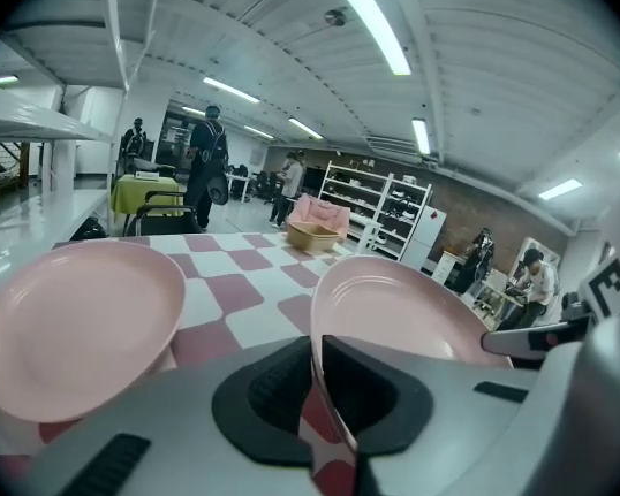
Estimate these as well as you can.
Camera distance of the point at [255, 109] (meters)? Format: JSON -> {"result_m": 4.201}
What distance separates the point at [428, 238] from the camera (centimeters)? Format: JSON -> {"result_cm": 351.0}
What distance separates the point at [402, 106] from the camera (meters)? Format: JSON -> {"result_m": 2.291}
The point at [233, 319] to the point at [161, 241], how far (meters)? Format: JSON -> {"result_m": 0.251}
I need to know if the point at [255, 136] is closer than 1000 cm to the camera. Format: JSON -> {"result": true}
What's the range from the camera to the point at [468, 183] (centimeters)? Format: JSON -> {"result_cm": 318.3}
